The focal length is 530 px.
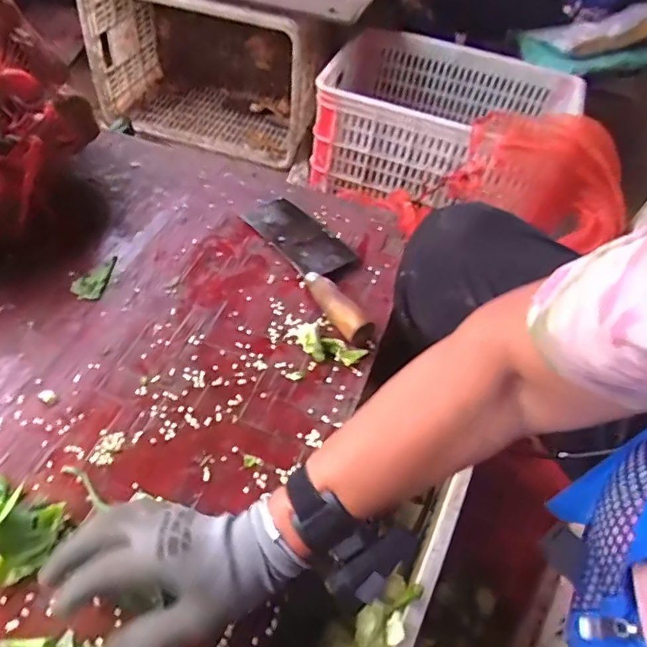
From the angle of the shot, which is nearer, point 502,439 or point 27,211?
point 502,439

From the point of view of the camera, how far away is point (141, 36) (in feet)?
4.43

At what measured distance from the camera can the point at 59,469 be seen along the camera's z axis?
0.43m

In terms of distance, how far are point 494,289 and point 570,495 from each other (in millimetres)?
182

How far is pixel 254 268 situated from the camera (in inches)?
23.94

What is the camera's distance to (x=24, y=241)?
0.56 metres

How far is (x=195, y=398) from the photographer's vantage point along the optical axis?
19.43 inches

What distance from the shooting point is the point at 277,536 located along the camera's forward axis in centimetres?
36.2

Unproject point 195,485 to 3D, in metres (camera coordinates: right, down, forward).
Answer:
(-0.109, 0.137, 0.444)

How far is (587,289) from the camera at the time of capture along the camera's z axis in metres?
0.28

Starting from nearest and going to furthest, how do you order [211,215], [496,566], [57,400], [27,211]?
1. [57,400]
2. [27,211]
3. [211,215]
4. [496,566]

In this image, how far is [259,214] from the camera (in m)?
0.66

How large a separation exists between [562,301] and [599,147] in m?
0.84

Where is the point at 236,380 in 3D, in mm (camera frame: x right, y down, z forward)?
(-86, 55, 513)

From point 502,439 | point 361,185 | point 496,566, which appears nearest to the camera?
point 502,439

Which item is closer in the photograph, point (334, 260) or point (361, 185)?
point (334, 260)

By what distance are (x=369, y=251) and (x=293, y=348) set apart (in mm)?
176

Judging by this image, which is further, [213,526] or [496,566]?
[496,566]

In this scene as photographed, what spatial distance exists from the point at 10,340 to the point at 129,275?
136 millimetres

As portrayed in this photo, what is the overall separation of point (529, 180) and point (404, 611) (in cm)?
84.5

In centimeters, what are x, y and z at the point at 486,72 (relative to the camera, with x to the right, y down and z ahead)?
(38.8, -60.2, 127.8)

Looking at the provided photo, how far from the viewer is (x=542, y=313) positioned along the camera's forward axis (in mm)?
303

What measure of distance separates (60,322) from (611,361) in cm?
48.7
